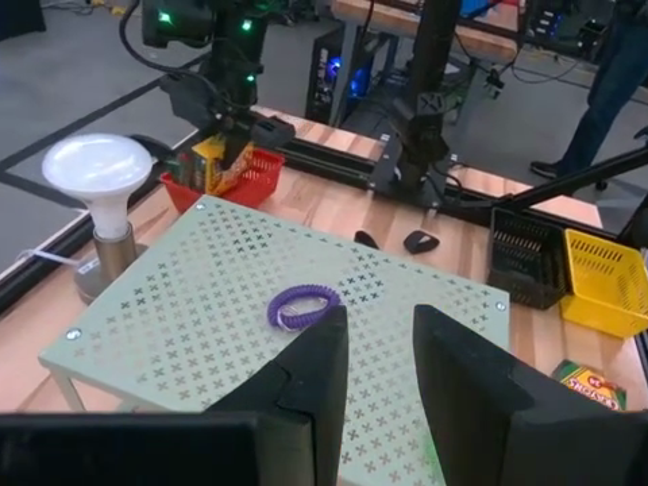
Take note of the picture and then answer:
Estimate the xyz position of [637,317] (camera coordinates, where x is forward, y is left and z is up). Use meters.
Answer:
(0.527, -0.396, -0.095)

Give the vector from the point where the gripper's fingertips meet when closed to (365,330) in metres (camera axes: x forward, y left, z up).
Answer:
(0.242, -0.018, -0.050)

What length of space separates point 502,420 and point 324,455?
27 millimetres

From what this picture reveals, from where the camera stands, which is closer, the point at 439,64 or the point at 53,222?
the point at 439,64

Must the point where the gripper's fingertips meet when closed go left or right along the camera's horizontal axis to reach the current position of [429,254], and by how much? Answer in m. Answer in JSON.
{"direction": "right", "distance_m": 0.144}

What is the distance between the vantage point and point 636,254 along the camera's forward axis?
2.032ft

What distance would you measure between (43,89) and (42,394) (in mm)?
2802

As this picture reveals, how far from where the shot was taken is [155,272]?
36.9cm

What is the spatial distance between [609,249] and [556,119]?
3.23 m

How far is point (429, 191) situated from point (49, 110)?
2.50m

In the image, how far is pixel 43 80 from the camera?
8.893 ft

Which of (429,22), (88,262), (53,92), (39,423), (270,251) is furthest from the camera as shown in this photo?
(53,92)

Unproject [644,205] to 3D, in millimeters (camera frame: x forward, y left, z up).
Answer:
(622, -476, 55)

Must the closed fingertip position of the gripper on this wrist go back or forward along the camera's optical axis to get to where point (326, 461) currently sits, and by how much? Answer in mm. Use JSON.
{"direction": "back", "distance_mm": 41}

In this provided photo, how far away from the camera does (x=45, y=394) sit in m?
0.42

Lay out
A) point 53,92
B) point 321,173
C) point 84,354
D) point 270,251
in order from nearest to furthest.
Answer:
1. point 84,354
2. point 270,251
3. point 321,173
4. point 53,92

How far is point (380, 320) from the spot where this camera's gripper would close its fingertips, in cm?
25.7

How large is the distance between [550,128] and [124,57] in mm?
3127

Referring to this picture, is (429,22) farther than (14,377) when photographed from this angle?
Yes

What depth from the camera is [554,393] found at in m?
0.06

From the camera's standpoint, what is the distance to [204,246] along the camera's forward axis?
1.310 feet

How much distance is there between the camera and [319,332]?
0.287 ft

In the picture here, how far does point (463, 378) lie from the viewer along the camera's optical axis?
0.07 metres

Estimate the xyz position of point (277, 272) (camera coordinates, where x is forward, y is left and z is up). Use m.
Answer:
(0.388, 0.041, -0.026)

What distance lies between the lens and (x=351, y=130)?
2.57 metres

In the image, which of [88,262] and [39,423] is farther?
[88,262]

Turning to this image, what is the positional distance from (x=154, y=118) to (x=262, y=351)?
2.52m
